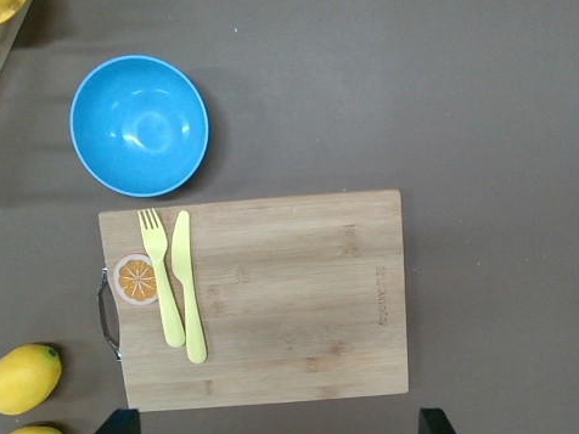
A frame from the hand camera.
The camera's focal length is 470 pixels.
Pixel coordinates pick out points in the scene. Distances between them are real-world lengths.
The estimated distance from the spot at <320, 96> to the spot at <175, 41> is 16.3 centimeters.
Seen from the camera, the spot at <108, 50> lies at a depth of 51.5 centimeters.
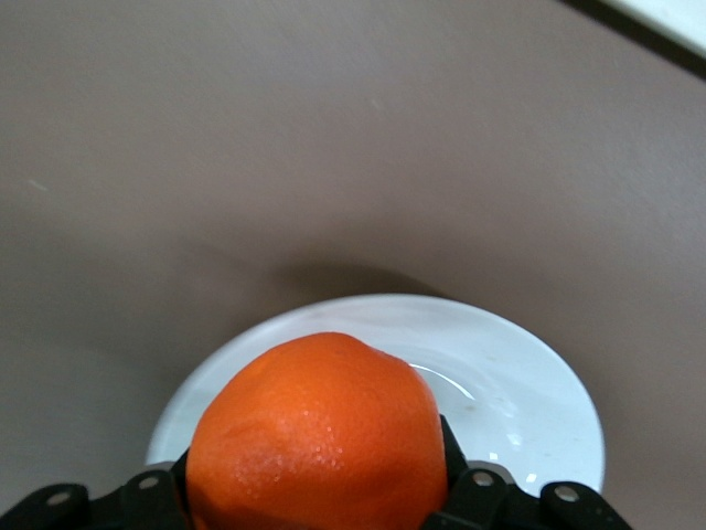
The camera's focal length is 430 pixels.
The estimated distance from the spot at <470, 413> to the spot at <260, 452> is 14.9 centimeters.
Seen from the camera, the spot at <260, 452> lies at a depth of 9.8 centimeters.
